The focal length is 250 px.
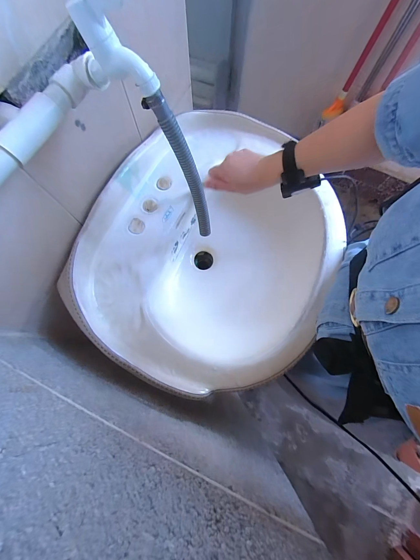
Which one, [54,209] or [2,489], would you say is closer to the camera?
[2,489]

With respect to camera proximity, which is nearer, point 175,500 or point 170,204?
point 175,500

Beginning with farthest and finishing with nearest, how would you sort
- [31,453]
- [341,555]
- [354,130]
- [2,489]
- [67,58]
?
[341,555]
[354,130]
[67,58]
[31,453]
[2,489]

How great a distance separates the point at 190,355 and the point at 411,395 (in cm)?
30.6

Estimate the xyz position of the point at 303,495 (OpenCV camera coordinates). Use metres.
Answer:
(0.399, 0.921, 1.060)

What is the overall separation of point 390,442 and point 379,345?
21.8 cm

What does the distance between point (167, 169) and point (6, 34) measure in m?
0.285

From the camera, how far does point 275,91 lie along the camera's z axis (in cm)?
131.3

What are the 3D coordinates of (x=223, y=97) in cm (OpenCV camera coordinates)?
(7.1, -96.7, 131.5)

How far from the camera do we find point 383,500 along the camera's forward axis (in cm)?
103.4

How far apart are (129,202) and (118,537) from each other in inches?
17.87

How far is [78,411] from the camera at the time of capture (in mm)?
274

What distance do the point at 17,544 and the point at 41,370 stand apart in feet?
0.793

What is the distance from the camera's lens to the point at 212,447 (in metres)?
0.356

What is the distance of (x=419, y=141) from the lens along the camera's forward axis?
239 millimetres

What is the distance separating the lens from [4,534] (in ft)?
0.408

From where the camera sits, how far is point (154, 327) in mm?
432

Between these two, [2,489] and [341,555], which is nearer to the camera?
[2,489]

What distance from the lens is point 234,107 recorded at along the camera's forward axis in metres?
1.388

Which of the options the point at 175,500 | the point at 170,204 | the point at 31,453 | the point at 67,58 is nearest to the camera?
the point at 31,453

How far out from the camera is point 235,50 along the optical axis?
1084 mm

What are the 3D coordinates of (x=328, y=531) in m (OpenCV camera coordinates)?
(0.484, 1.033, 1.019)

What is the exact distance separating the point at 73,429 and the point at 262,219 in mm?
549
